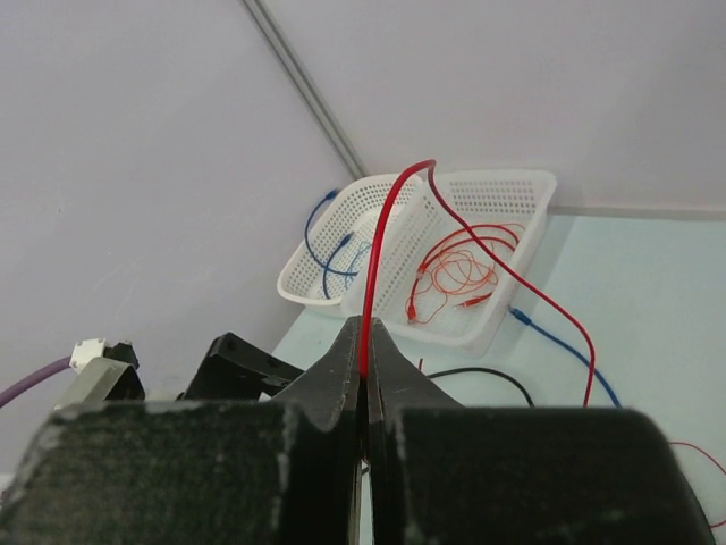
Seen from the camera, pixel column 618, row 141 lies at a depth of 0.646m.
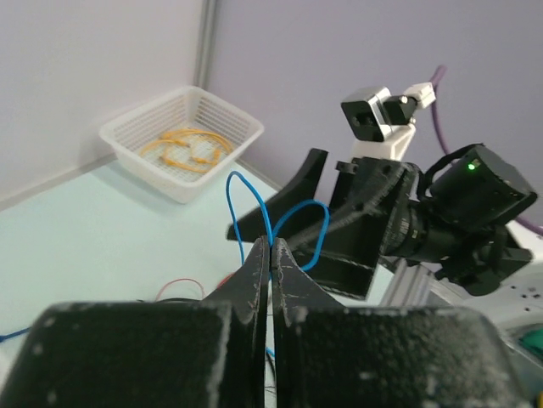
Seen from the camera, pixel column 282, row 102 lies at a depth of 0.846m.
